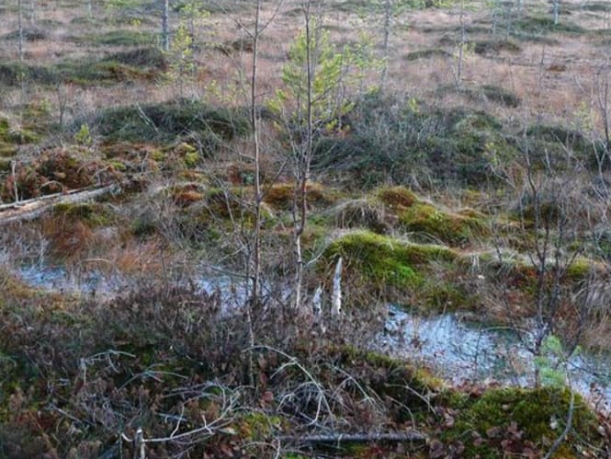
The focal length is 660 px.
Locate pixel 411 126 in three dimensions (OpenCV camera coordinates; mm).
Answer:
(1719, -1680, 10676)

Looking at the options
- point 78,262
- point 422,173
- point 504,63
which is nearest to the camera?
point 78,262

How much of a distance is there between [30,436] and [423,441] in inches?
84.2

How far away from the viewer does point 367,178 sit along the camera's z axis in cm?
951

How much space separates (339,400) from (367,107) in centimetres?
889

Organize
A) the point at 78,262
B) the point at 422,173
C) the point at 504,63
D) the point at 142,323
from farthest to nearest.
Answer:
the point at 504,63 > the point at 422,173 > the point at 78,262 > the point at 142,323

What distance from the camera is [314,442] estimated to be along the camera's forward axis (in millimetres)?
3703

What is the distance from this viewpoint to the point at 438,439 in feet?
12.1

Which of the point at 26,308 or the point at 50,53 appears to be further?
the point at 50,53

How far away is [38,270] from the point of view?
644 centimetres

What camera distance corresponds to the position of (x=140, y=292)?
181 inches

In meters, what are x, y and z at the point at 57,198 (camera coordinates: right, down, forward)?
(-2.98, -0.38, 7.82)

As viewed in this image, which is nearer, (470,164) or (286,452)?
(286,452)

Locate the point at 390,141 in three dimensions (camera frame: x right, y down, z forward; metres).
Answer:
(1.32, -1.37, 10.18)

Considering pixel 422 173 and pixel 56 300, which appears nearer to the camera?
pixel 56 300

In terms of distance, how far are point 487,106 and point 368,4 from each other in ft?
47.5

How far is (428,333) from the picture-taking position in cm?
577

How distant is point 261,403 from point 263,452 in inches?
15.0

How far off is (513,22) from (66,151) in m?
25.4

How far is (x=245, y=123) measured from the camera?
11.7 m

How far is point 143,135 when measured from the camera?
36.5 feet

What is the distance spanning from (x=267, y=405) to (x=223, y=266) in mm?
2946

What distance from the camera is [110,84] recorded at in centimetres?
1592
